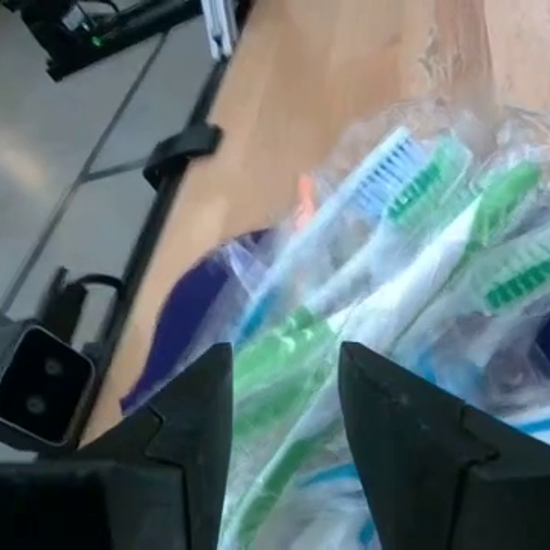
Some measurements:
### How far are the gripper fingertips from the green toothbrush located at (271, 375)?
1.1 inches

